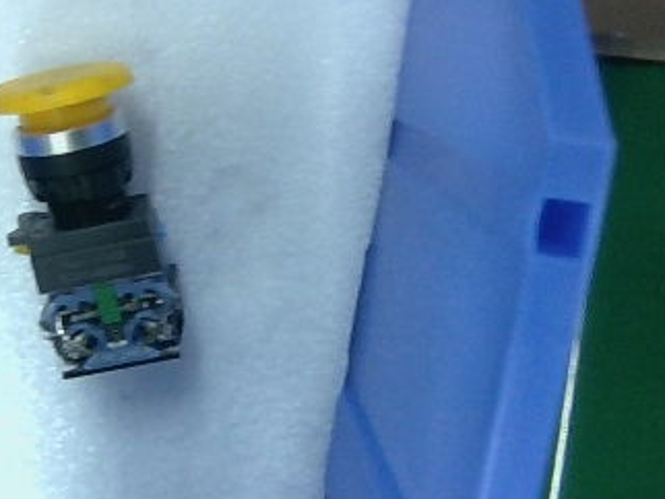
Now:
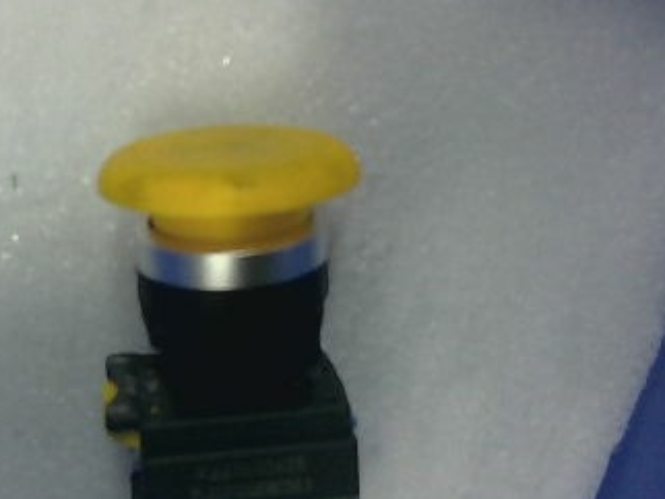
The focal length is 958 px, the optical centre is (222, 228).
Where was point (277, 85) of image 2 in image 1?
[99, 37]
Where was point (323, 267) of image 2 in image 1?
[123, 137]
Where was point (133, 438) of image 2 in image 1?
[25, 248]
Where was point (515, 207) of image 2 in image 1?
[263, 95]
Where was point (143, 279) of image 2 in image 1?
[17, 160]
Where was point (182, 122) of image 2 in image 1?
[45, 68]
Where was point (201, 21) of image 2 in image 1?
[46, 5]
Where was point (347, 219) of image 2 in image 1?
[157, 115]
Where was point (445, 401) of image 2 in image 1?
[240, 223]
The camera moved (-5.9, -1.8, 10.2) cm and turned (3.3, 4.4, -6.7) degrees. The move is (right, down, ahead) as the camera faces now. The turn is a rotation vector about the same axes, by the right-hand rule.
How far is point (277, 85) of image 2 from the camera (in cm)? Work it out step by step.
In image 1: (99, 37)
Lens distortion: small
Without the rotation = (99, 37) rotated by (-3.3, -4.4, 6.7) degrees = (45, 74)
Shift in x = 45 - 277 = -232 px
Pixels from centre = 45 - 222 = -177 px
Depth = (focal length * move right - pixels from centre * move ahead) / shift = (958 * (-5.9) - (-177) * 10.2) / (-232) = (-5652.2 - (-1805.4)) / (-232) = -3846.8 / (-232) = 16.6 cm
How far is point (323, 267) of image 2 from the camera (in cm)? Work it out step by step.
In image 1: (123, 137)
Lens distortion: small
Without the rotation = (123, 137) rotated by (-3.3, -4.4, 6.7) degrees = (57, 176)
Shift in x = 57 - 323 = -266 px
Pixels from centre = 57 - 222 = -165 px
Depth = (focal length * move right - pixels from centre * move ahead) / shift = (958 * (-5.9) - (-165) * 10.2) / (-266) = (-5652.2 - (-1683)) / (-266) = -3969.2 / (-266) = 14.9 cm
